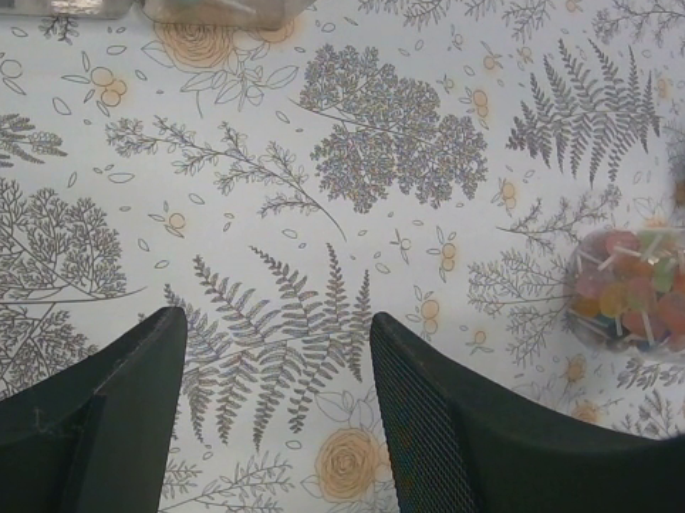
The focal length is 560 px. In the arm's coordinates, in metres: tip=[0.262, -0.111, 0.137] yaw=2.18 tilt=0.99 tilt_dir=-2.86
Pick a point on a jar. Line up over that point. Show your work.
Jar: at (654, 293)
Where the gripper would land: (161, 302)
Offset right in the picture ≈ 0.287 m
Offset up in the picture ≈ 0.003 m
Picture right, in the arm's axes = (cos(yaw), sin(yaw)) = (cos(2.18), sin(2.18)) = (-0.572, 0.820)
Picture up, in the arm's axes = (-sin(yaw), cos(yaw)) = (-0.820, -0.572)
Move = offset right × picture right + offset up × picture up = 0.287 × (-0.572, 0.820) + 0.003 × (-0.820, -0.572) = (-0.167, 0.234) m
Goal = tip + move = (0.262, -0.111) + (-0.167, 0.234) = (0.095, 0.123) m
Distance to move = √((-0.167)² + 0.234²) = 0.287 m
Already lined up (within 0.02 m)? 0.287 ≥ 0.02, so no
